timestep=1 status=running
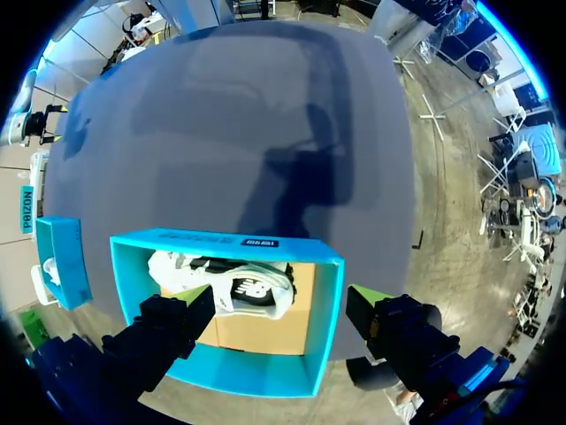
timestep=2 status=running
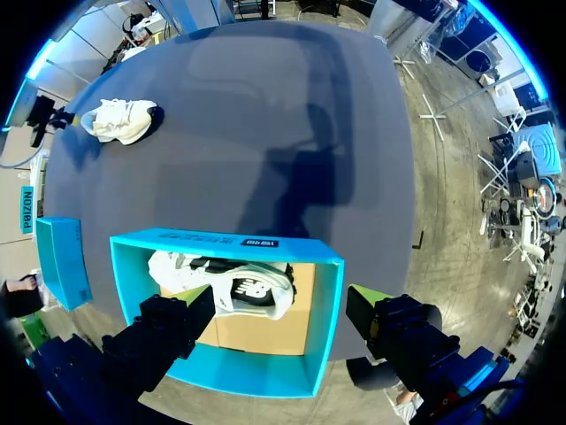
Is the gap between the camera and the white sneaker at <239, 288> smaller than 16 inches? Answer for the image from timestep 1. Yes
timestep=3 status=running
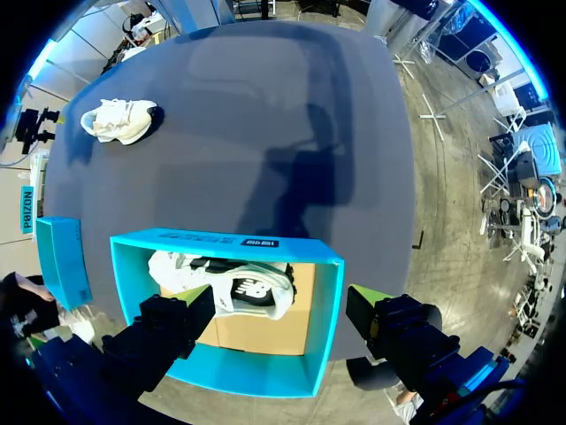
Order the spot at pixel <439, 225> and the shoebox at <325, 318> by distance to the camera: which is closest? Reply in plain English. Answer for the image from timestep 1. The shoebox at <325, 318>, by the look of it.
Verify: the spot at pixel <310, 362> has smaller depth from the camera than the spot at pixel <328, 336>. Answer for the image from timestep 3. No
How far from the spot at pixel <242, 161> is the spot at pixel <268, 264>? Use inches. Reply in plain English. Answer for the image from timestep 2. 8 inches or so.
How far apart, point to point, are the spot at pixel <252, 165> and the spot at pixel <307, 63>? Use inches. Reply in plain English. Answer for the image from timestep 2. I'd say 12 inches.
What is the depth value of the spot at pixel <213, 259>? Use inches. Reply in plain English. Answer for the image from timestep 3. Looks like 12 inches.
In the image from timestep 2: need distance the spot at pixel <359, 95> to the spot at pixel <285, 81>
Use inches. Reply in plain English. I get 7 inches.
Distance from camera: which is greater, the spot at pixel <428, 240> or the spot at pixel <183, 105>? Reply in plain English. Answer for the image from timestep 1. That would be the spot at pixel <428, 240>.
